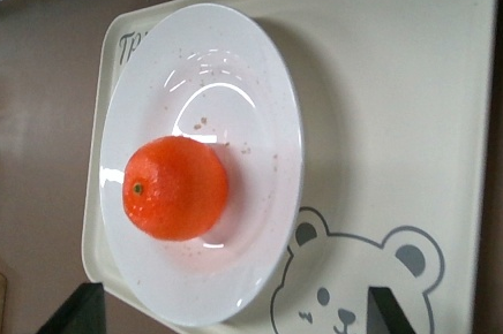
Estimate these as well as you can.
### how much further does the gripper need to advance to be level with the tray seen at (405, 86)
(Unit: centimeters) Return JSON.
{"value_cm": 9.1}

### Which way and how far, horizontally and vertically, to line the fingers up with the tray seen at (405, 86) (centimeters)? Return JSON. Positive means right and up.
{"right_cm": 8.7, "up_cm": 7.6}

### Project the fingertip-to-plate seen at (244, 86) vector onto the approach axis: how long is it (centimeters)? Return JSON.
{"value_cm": 15.9}

